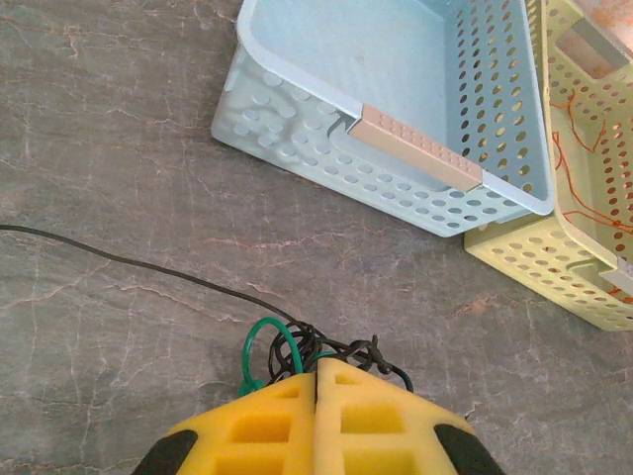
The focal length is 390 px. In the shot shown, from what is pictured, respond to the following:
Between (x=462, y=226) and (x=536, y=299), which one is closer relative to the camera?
(x=462, y=226)

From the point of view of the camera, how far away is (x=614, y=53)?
1.361ft

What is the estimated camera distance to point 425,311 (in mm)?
272

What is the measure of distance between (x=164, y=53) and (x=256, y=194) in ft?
0.345

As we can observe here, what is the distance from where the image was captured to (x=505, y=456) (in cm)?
26.3

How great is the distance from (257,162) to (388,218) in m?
0.103

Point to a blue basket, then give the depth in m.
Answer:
(297, 109), 0.188 m

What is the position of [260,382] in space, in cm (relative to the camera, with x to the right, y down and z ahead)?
(-2.6, 7.4, 20.0)

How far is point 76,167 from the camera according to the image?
0.194 meters

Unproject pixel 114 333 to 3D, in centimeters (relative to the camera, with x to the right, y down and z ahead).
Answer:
(-9.1, 4.4, 17.8)

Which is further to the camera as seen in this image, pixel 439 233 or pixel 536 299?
pixel 536 299

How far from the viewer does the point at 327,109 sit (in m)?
0.182

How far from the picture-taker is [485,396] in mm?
272

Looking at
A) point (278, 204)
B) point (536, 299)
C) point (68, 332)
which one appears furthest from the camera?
point (536, 299)

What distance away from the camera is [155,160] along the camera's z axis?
21.4cm

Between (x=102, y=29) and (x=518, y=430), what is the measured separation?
37.9 centimetres

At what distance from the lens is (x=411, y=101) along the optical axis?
339 mm

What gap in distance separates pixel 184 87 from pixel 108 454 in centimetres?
19.9
